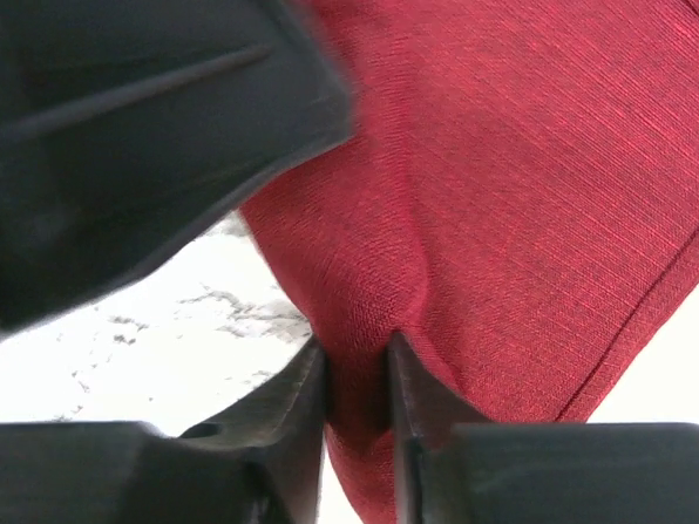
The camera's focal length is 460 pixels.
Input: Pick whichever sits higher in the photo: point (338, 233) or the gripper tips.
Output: point (338, 233)
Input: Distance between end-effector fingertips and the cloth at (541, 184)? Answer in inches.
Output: 3.1
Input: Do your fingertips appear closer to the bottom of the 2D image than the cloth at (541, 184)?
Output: yes
